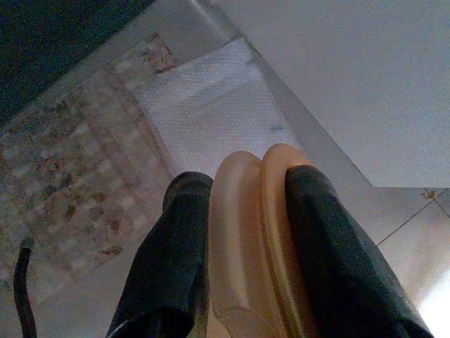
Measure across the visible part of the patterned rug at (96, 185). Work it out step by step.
True size ≈ 38.6 cm
Edges: (48, 103), (130, 241)
Apparent size = √((130 − 48)² + (241 − 103)²) = 161 px
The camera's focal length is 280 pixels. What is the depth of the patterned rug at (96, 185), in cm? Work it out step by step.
Depth = focal length × true size ÷ apparent size = 280 × 38.6 ÷ 161 = 67.1 cm
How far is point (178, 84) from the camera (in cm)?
66.4
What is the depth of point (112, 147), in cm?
66.3
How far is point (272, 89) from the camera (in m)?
0.664
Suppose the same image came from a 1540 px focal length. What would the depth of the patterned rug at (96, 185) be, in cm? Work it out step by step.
Depth = focal length × true size ÷ apparent size = 1540 × 38.6 ÷ 161 = 369.2 cm
